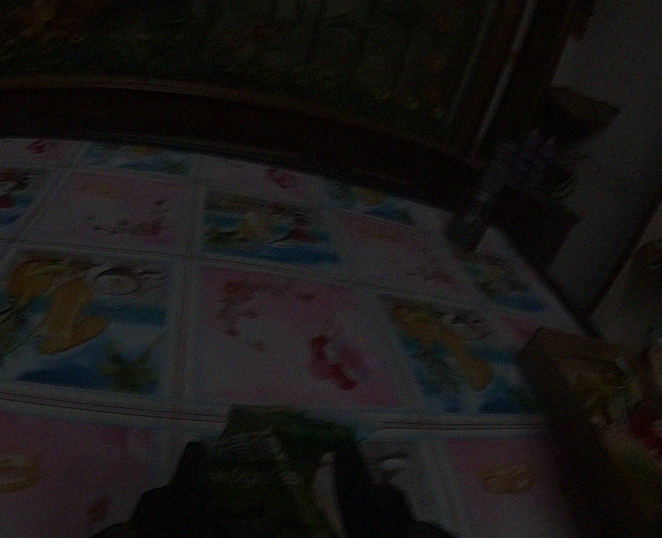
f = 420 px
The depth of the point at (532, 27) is 1340 millimetres.
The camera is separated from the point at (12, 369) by 173 millimetres.
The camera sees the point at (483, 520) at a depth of 197 millimetres.
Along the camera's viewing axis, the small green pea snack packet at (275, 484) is 89 millimetres out.
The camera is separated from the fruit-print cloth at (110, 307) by 240 millimetres.
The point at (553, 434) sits 284 millimetres from the camera.
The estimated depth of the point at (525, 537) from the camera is 194 millimetres.
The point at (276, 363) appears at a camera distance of 247 millimetres.
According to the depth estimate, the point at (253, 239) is 372 millimetres from the camera.
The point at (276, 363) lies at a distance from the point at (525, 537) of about 189 millimetres.
